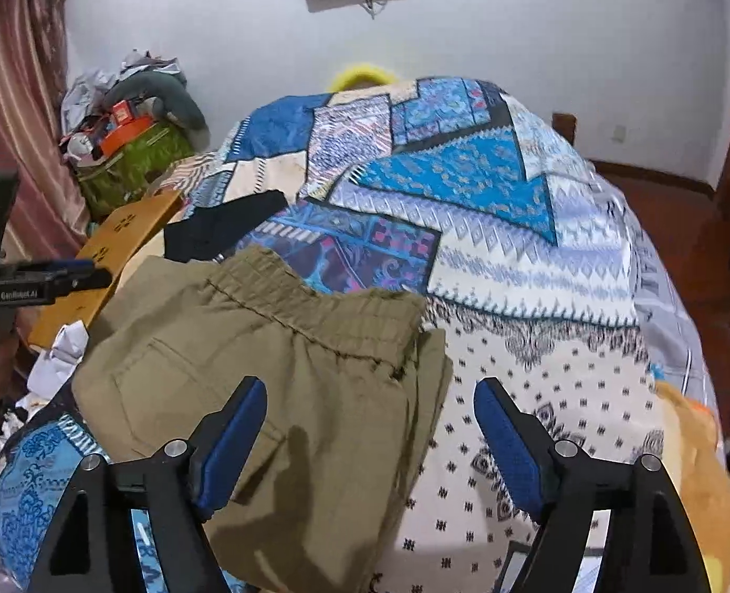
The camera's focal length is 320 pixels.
(1) Point to a green bag, then give the depth in meters.
Solution: x=132, y=162, 1.12 m
(2) What is the distance between the spot at x=433, y=171 and the spot at x=542, y=289, measured point to point? A rough figure will do. Tell me briefly.
Solution: Estimated: 0.19 m.
(3) How far is it from the spot at x=131, y=288 over to the patchwork bedspread at x=483, y=226? A rough figure will do. Tell me briefly.
Solution: I'd say 0.38 m.
(4) Distance of the olive pants at x=272, y=373 from the lens? A rough figure will do. Tell me briefly.
Solution: Around 0.18 m.
